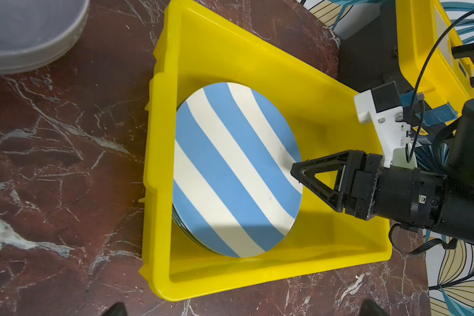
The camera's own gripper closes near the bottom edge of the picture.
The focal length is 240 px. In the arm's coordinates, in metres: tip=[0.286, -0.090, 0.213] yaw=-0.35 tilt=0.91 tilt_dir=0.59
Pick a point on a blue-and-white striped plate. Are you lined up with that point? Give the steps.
Blue-and-white striped plate: pixel (237, 192)
Going straight down, the gripper lands at: (153, 277)
Offset right in the image ≈ 0.112 m
Offset up in the image ≈ 0.074 m
Image right, in the arm's axes = (cos(yaw), sin(yaw)) = (cos(-0.35), sin(-0.35)) = (0.939, -0.343)
Image up, in the arm's axes = (-sin(yaw), cos(yaw)) = (0.343, 0.939)
Move = offset right × image right + offset up × image up = 0.112 × (0.939, -0.343) + 0.074 × (0.343, 0.939) = (0.131, 0.031) m
New position = tip + move = (0.286, -0.090) + (0.131, 0.031) = (0.417, -0.059) m
Distance to move = √(0.131² + 0.031²) = 0.135 m
Lined up (within 0.02 m)? 0.135 ≥ 0.02, so no
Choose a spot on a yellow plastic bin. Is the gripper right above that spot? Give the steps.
Yellow plastic bin: pixel (205, 51)
Going straight down, the gripper lands at: (153, 277)
Offset right in the image ≈ 0.050 m
Offset up in the image ≈ 0.213 m
Image right, in the arm's axes = (cos(yaw), sin(yaw)) = (cos(-0.35), sin(-0.35)) = (0.939, -0.343)
Image up, in the arm's axes = (-sin(yaw), cos(yaw)) = (0.343, 0.939)
Move = offset right × image right + offset up × image up = 0.050 × (0.939, -0.343) + 0.213 × (0.343, 0.939) = (0.120, 0.183) m
New position = tip + move = (0.286, -0.090) + (0.120, 0.183) = (0.406, 0.093) m
Distance to move = √(0.120² + 0.183²) = 0.219 m
Lined up (within 0.02 m)? 0.219 ≥ 0.02, so no
